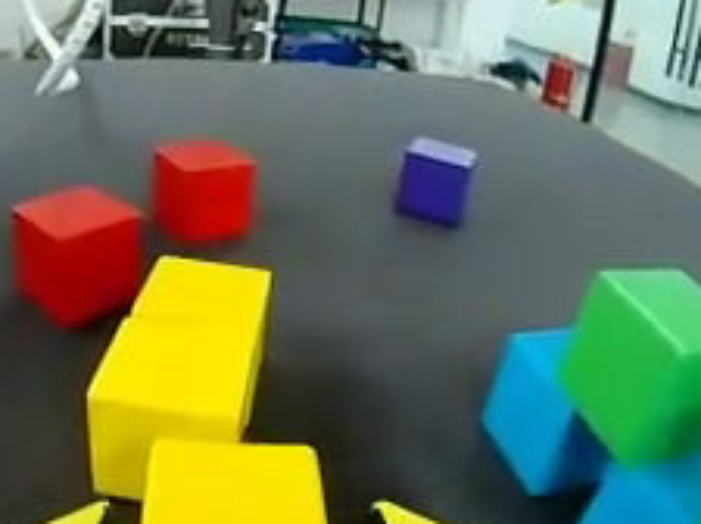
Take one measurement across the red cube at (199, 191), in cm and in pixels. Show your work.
Physical span ≈ 3.8 cm
Edges: (154, 191), (253, 191)
Span in the image = 253 − 154 = 99 px
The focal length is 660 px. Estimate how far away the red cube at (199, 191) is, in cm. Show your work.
Distance = focal length × physical span / span in the image = 660 × 3.8 / 99 = 25.3 cm
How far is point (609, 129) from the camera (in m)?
4.011
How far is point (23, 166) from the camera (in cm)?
30.4
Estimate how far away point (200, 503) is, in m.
0.101
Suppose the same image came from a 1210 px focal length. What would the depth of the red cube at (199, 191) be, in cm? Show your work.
Distance = focal length × physical span / span in the image = 1210 × 3.8 / 99 = 46.4 cm
